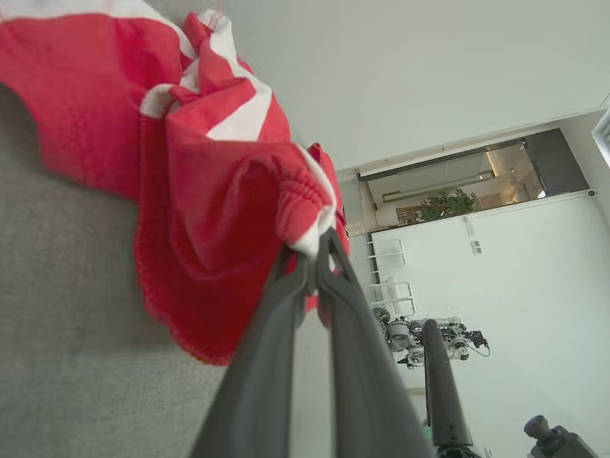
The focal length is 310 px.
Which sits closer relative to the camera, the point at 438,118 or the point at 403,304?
the point at 438,118

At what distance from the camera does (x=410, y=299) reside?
12.645ft

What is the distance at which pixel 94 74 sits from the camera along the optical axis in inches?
4.68

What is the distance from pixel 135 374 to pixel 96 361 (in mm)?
22

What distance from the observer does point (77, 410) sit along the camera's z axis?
11.7 centimetres

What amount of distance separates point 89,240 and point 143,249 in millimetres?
23

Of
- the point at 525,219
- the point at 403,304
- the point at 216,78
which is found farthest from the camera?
the point at 403,304

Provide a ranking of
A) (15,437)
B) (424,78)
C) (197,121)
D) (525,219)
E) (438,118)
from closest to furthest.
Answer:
(15,437), (197,121), (424,78), (438,118), (525,219)

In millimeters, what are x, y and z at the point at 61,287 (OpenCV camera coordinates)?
(-93, 23, 115)

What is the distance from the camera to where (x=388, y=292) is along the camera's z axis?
13.185ft

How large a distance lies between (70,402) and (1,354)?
0.033m

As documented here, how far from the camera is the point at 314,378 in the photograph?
0.371 meters

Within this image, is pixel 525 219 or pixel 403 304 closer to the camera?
pixel 525 219

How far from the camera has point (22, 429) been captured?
0.099m

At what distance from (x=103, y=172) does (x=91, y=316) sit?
0.061 metres

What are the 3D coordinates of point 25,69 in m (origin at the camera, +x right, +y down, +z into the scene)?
(-0.098, -0.056, 0.100)

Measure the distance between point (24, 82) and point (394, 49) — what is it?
2.639ft

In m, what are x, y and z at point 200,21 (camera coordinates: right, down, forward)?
(-0.076, -0.151, 0.216)

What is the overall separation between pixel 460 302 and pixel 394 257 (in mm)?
1013

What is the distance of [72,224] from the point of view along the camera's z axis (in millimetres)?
121

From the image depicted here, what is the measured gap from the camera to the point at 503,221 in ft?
11.177

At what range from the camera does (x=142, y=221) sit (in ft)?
0.478

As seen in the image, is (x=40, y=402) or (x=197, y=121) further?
(x=197, y=121)
